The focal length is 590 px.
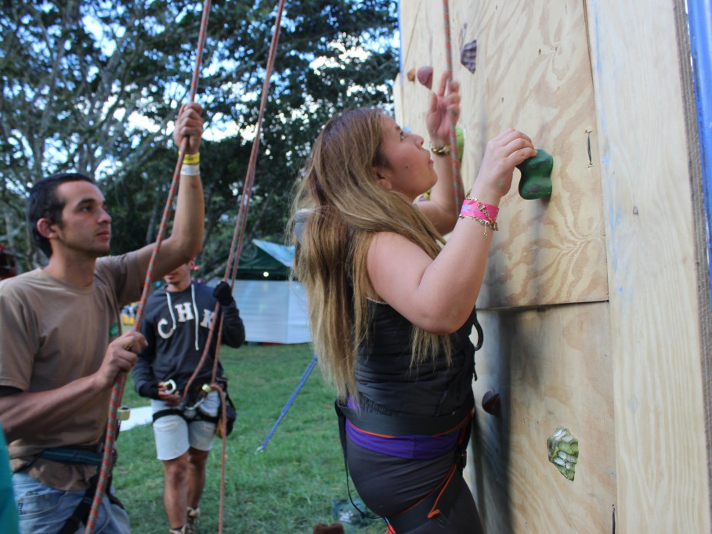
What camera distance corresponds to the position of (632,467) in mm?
1048

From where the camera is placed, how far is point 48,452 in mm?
2007

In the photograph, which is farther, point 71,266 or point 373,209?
point 71,266

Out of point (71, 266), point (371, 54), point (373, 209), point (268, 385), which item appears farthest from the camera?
point (371, 54)

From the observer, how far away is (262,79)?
12818 mm

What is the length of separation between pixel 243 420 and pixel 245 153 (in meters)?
7.88

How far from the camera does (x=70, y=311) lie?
7.01 ft

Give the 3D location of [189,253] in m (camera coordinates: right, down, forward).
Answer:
(-0.73, -0.06, 2.60)

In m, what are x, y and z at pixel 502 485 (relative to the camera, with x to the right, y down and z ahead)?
(0.46, 0.69, 1.88)

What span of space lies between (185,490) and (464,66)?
3156 millimetres

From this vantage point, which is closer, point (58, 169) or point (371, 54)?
point (58, 169)

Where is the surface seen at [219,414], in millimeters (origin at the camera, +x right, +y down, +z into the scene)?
(-965, 1045, 4179)

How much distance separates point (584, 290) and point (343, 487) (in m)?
3.95

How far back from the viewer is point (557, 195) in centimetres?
142

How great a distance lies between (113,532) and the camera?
214cm

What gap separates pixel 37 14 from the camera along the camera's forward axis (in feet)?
36.1

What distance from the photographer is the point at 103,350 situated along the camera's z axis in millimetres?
2253

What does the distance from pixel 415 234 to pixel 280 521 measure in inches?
126

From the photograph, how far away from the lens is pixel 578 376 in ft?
4.39

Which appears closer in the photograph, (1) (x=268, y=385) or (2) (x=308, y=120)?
(1) (x=268, y=385)

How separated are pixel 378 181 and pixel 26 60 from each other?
11998 millimetres

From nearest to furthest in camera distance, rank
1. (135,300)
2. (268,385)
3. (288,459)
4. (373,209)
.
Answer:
(373,209)
(135,300)
(288,459)
(268,385)

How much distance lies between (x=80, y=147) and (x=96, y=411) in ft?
32.2
